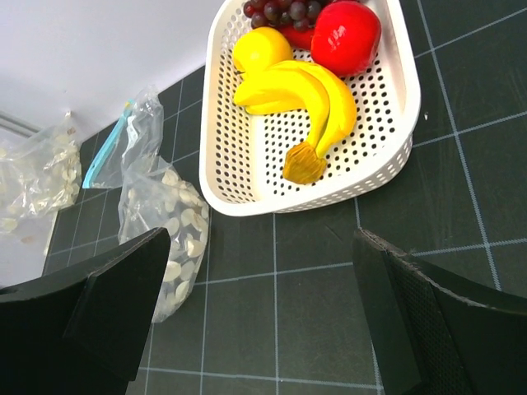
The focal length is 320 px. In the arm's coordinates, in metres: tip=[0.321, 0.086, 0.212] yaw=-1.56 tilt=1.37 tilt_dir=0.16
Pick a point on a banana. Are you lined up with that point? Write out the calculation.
Banana: at (273, 85)
Spot straight below the gripper: (389, 292)
Offset right in the image ≈ -0.072 m
Offset up in the image ≈ 0.229 m
Image right, in the arm's axes = (cos(yaw), sin(yaw)) = (cos(-1.56), sin(-1.56)) = (0.011, -1.000)
Image up, in the arm's axes = (-sin(yaw), cos(yaw)) = (1.000, 0.011)
Move = offset right * image right + offset up * image up = -0.072 * (0.011, -1.000) + 0.229 * (1.000, 0.011) = (0.228, 0.075) m
Goal = tip + move = (0.321, 0.086) + (0.228, 0.075) = (0.549, 0.161) m
Distance to move = sqrt(0.228^2 + 0.075^2) = 0.240 m
Lined up (within 0.02 m)? 0.240 >= 0.02, so no
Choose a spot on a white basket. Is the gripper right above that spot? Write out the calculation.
White basket: at (244, 147)
Spot straight below the gripper: (389, 292)
Offset right in the image ≈ -0.150 m
Offset up in the image ≈ 0.198 m
Image right, in the arm's axes = (cos(yaw), sin(yaw)) = (cos(-1.56), sin(-1.56)) = (0.011, -1.000)
Image up, in the arm's axes = (-sin(yaw), cos(yaw)) = (1.000, 0.011)
Move = offset right * image right + offset up * image up = -0.150 * (0.011, -1.000) + 0.198 * (1.000, 0.011) = (0.196, 0.152) m
Goal = tip + move = (0.321, 0.086) + (0.196, 0.152) = (0.517, 0.238) m
Distance to move = sqrt(0.196^2 + 0.152^2) = 0.248 m
Lined up (within 0.02 m)? 0.248 >= 0.02, so no
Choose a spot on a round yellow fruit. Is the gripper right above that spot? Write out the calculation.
Round yellow fruit: at (258, 49)
Spot straight below the gripper: (389, 292)
Offset right in the image ≈ -0.087 m
Offset up in the image ≈ 0.291 m
Image right, in the arm's axes = (cos(yaw), sin(yaw)) = (cos(-1.56), sin(-1.56)) = (0.011, -1.000)
Image up, in the arm's axes = (-sin(yaw), cos(yaw)) = (1.000, 0.011)
Move = offset right * image right + offset up * image up = -0.087 * (0.011, -1.000) + 0.291 * (1.000, 0.011) = (0.290, 0.090) m
Goal = tip + move = (0.321, 0.086) + (0.290, 0.090) = (0.611, 0.176) m
Distance to move = sqrt(0.290^2 + 0.090^2) = 0.304 m
Lined up (within 0.02 m)? 0.304 >= 0.02, so no
